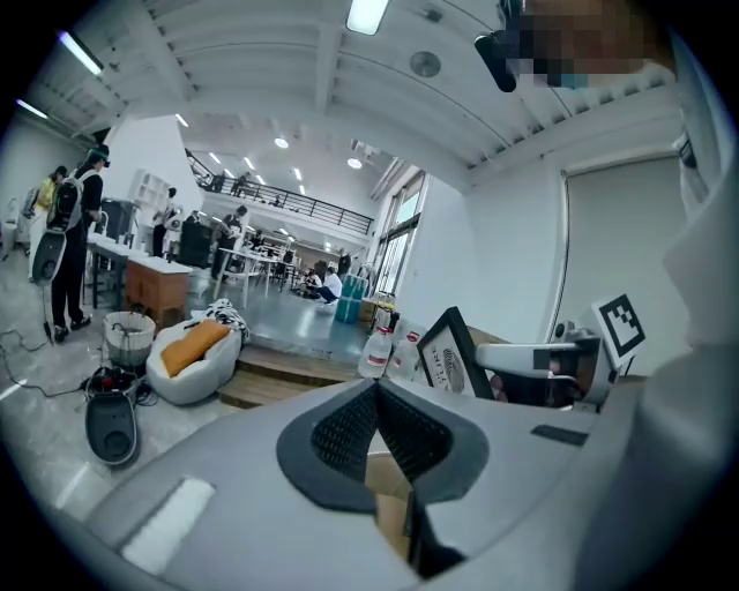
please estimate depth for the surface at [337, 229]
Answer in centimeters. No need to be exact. It's roughly 660 cm from the lens.
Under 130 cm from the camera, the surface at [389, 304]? no
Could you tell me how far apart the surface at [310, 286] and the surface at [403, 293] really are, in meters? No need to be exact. About 2.82 m, straight-line.
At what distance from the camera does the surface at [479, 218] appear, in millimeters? Around 1671 mm.
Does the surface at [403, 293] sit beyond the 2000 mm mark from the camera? yes
